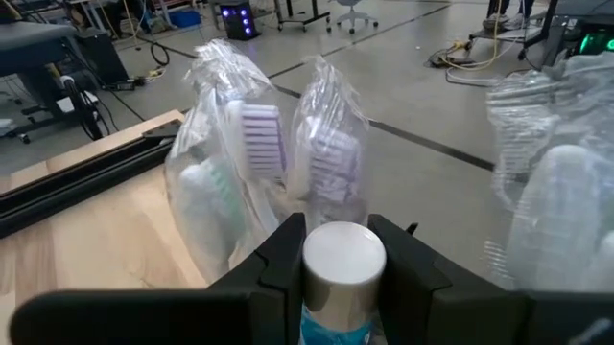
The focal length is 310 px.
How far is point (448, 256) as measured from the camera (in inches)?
49.68

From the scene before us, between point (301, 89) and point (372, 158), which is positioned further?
point (301, 89)

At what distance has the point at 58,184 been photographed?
1.377ft

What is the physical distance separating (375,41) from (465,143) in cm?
225.2

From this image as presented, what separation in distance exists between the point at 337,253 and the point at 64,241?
391 millimetres

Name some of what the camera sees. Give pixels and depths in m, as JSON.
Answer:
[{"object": "white cap", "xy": [344, 258], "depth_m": 0.081}]

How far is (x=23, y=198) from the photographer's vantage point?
0.40 m

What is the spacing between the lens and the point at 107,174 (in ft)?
1.37

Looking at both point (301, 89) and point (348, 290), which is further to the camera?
point (301, 89)

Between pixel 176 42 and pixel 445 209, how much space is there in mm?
4780

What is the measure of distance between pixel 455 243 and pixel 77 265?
1.32 m

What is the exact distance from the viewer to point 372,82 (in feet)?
8.91

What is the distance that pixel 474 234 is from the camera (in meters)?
1.33

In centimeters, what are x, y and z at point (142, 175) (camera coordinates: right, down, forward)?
(-23.0, 0.4, 43.2)

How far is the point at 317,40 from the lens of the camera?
156.38 inches

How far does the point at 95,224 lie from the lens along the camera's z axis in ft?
1.19

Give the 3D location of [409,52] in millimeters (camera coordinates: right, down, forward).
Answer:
(1056, -1253, 3206)

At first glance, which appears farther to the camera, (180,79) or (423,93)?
(180,79)
